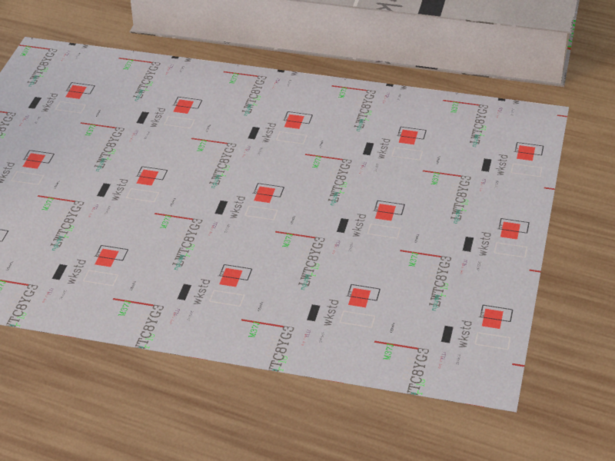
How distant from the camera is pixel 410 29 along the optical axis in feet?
2.418

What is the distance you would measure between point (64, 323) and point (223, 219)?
0.308ft

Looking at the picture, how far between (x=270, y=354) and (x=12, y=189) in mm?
167

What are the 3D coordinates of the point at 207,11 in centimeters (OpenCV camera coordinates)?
(-5.4, -11.7, 76.0)

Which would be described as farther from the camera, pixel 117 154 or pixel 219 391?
pixel 117 154

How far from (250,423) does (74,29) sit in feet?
0.999

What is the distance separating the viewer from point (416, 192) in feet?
2.213

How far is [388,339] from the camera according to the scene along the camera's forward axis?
0.602 metres

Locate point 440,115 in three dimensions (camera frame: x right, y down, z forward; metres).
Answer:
(0.067, -0.058, 0.719)

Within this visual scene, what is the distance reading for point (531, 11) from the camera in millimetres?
729

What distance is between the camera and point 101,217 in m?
0.664

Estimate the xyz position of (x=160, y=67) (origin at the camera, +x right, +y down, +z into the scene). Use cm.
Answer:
(-7.8, -8.7, 75.4)

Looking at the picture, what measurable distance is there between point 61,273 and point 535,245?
0.215m

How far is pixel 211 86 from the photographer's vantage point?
741 mm

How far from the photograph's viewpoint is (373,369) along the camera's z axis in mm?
590

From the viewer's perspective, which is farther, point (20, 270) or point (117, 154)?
point (117, 154)

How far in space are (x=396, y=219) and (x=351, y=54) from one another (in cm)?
13.2

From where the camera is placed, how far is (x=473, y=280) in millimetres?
629

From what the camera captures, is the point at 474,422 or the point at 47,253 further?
the point at 47,253

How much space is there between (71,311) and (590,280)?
0.229 metres

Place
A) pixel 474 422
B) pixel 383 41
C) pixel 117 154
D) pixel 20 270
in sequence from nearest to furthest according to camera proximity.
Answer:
pixel 474 422
pixel 20 270
pixel 117 154
pixel 383 41

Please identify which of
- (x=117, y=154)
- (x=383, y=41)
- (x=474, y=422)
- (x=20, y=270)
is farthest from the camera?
(x=383, y=41)

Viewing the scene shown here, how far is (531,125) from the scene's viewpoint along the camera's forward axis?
71.2 centimetres
